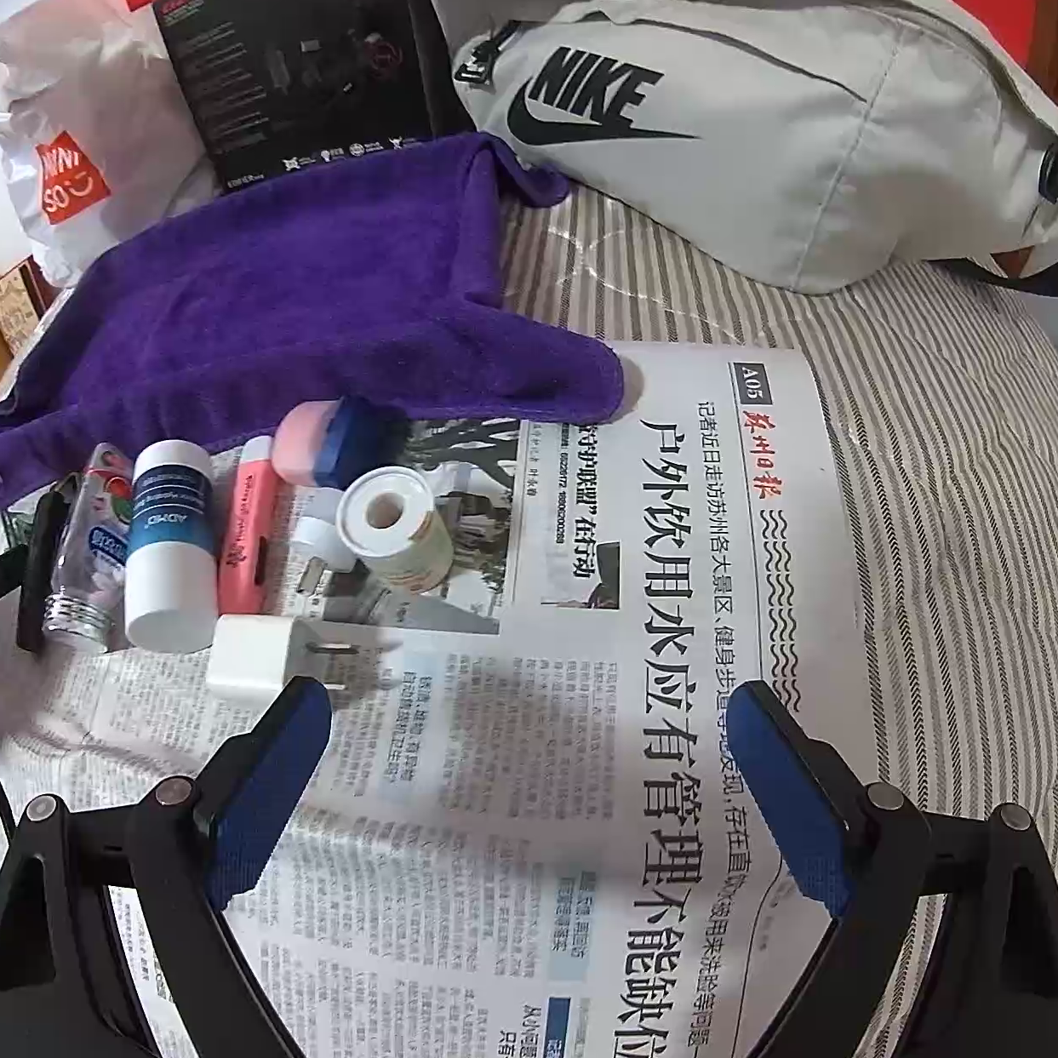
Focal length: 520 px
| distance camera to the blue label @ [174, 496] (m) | 0.15 |
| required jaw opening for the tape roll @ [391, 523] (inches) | 1 |
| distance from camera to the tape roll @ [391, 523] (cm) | 15 |
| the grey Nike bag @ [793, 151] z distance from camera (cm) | 15 |
